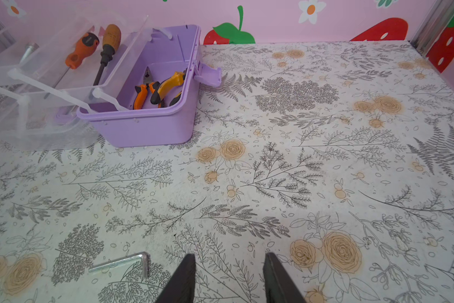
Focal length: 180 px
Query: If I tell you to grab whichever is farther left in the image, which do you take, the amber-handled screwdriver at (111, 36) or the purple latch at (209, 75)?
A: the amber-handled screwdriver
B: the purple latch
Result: A
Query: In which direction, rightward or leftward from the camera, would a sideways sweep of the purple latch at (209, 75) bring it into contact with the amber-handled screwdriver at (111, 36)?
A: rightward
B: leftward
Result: B
